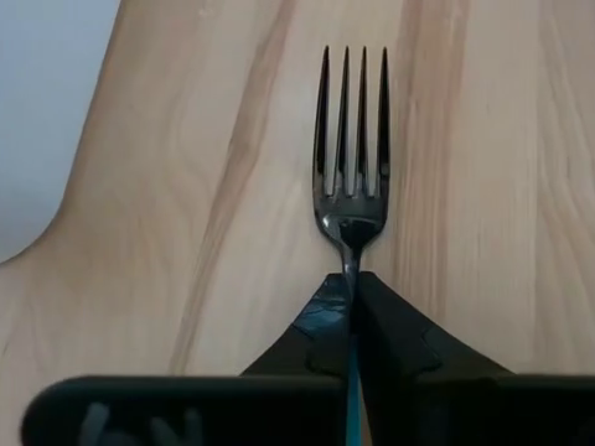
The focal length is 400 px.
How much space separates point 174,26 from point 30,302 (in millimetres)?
93

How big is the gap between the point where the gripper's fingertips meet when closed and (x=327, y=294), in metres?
0.02

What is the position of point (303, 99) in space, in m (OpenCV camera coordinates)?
(0.002, -0.035, 0.114)

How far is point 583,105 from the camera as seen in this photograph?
0.11 meters

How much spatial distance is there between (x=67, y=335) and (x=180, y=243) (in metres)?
0.04

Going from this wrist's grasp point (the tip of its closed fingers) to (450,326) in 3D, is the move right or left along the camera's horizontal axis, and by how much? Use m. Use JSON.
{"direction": "right", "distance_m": 0.025}

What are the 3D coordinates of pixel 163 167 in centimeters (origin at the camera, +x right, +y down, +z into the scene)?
(-3.8, -1.6, 11.6)

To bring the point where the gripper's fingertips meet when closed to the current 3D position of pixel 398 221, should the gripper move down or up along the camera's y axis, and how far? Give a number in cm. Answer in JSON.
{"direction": "up", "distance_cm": 2.1}

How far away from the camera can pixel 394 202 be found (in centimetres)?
10.4

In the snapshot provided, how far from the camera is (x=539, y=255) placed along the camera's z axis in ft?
0.32

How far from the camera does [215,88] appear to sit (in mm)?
118

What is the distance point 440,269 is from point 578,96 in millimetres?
64

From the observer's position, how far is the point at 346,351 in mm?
67

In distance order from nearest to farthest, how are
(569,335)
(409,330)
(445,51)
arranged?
(409,330) → (569,335) → (445,51)

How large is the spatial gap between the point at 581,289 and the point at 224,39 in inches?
4.67

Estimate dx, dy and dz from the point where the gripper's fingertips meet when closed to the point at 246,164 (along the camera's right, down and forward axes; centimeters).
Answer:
(-2.6, -3.6, 0.0)

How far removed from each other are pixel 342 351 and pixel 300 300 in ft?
0.11

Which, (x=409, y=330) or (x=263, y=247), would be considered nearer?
(x=409, y=330)

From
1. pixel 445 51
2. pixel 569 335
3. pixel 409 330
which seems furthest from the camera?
pixel 445 51

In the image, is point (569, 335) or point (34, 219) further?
point (34, 219)

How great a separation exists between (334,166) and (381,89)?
2.6 cm

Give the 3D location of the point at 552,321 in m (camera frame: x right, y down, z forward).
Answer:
(0.060, 0.023, 0.093)

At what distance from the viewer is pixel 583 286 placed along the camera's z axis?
0.311ft

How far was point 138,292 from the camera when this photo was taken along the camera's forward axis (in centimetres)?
10.1

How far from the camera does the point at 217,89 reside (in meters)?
0.12

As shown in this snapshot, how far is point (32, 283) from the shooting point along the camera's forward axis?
0.11m
